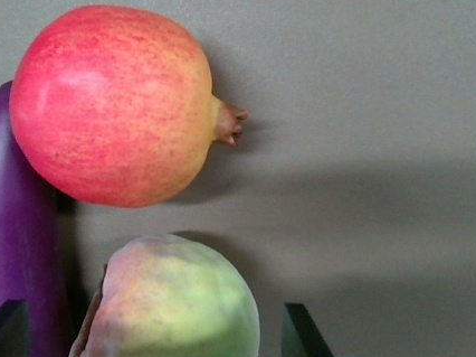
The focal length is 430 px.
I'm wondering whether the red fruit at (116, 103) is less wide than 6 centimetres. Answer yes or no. no
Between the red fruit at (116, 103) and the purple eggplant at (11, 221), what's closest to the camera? the red fruit
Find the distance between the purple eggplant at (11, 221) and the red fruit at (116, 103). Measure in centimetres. approximately 7.9 centimetres
